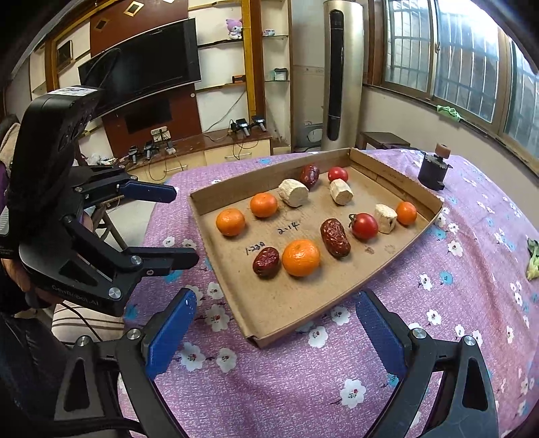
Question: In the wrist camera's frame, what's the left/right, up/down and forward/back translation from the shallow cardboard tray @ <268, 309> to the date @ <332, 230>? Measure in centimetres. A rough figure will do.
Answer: right by 7, up by 7, forward by 3

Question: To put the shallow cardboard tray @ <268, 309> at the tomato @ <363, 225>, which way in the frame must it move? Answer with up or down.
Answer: up

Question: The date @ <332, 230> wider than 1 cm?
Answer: yep

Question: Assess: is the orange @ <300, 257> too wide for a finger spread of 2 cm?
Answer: yep

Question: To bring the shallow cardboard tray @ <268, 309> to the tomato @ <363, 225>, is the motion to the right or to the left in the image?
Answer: right

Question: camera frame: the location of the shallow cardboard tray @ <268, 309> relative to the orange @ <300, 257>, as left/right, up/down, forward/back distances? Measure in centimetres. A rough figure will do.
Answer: left by 3, down by 5, back by 1

